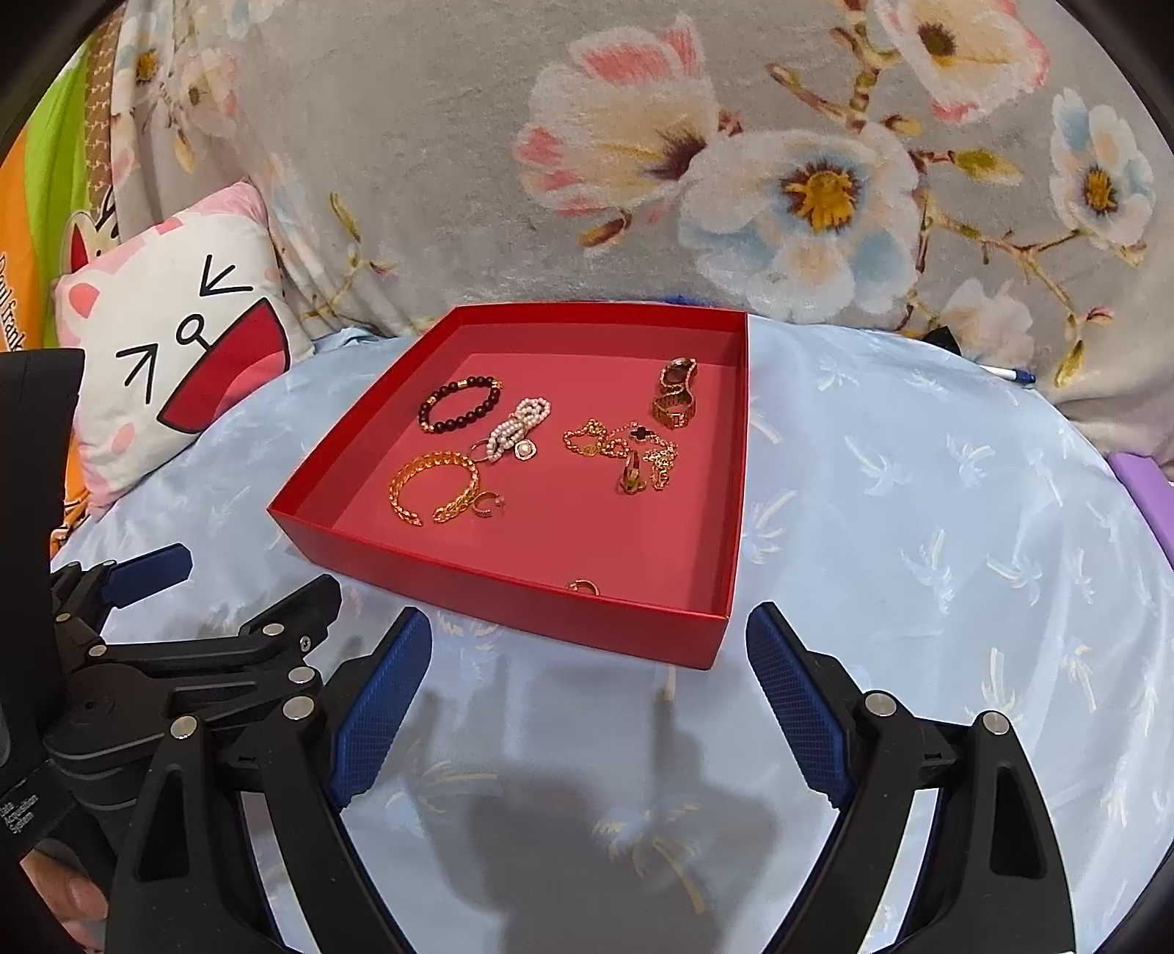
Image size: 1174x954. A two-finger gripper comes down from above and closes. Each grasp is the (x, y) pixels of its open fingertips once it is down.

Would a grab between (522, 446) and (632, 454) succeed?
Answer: No

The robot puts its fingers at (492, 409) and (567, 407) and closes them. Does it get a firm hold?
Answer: No

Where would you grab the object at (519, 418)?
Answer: [[470, 434], [571, 433]]

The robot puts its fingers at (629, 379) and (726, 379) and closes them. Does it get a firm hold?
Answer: Yes

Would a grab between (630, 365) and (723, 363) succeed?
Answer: No

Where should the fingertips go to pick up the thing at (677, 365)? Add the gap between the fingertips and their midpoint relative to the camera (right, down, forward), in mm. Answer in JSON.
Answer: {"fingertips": [[645, 426], [701, 365]], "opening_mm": 79, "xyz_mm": [59, -69, 302]}

